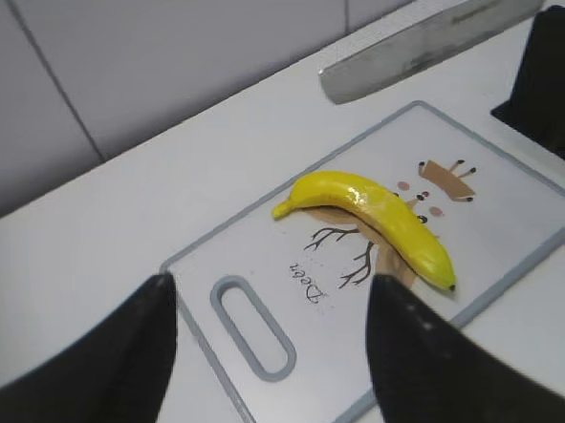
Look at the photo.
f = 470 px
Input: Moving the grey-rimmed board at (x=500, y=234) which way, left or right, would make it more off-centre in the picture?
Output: right
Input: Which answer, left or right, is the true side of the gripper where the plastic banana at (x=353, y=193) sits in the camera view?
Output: right
